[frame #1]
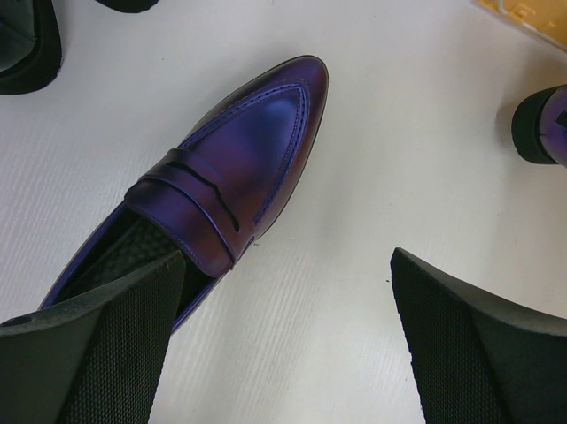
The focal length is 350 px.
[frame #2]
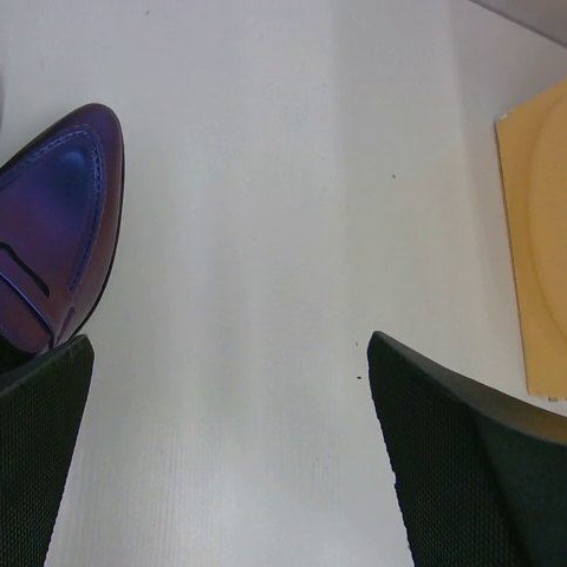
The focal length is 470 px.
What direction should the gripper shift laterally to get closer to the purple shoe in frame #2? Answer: Left.
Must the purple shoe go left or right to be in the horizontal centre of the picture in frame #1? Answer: Left.
